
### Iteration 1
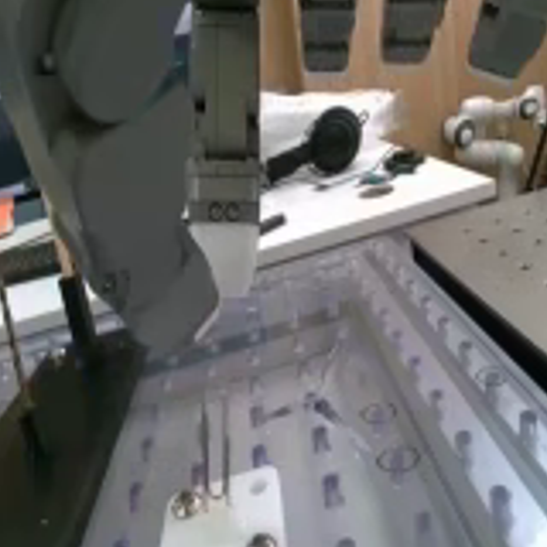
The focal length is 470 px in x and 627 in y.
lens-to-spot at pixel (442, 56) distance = 244.4 cm

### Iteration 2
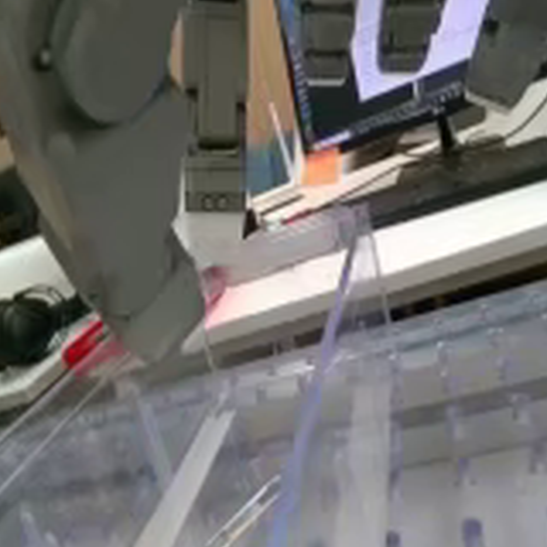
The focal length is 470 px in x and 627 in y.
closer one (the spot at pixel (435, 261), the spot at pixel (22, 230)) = The spot at pixel (435, 261)
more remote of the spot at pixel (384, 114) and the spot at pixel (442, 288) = The spot at pixel (384, 114)
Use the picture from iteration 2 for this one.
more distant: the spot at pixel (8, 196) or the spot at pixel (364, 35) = The spot at pixel (8, 196)
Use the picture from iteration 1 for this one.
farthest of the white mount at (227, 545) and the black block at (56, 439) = The black block
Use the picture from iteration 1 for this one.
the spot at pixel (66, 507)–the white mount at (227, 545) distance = 7.2 cm
